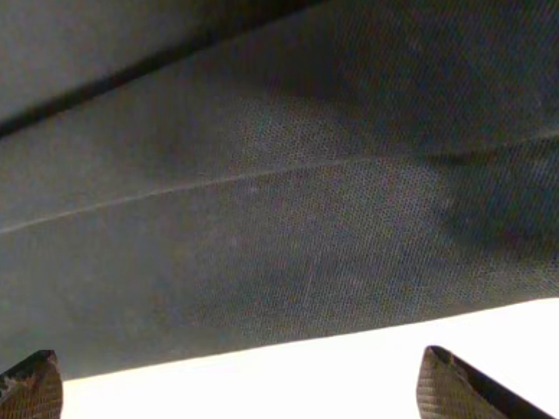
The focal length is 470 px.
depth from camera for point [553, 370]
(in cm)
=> 14.0 cm.
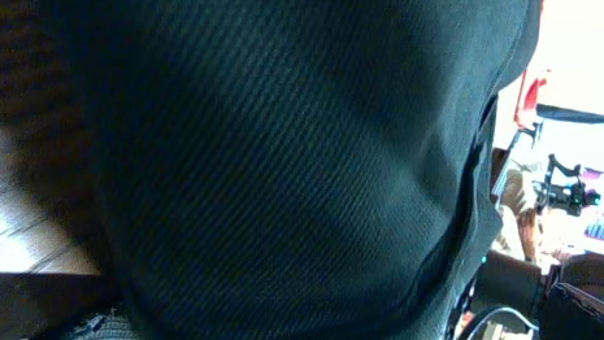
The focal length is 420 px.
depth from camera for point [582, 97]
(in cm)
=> 77.1 cm.
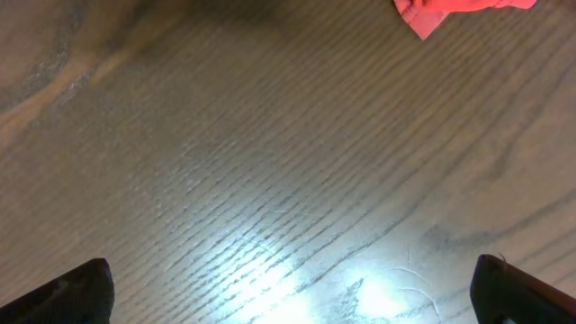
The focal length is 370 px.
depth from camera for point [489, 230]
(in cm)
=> 22.4 cm.
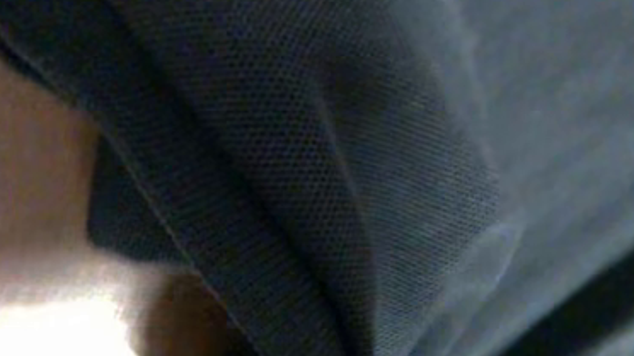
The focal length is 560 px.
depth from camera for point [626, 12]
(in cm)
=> 17.6 cm.
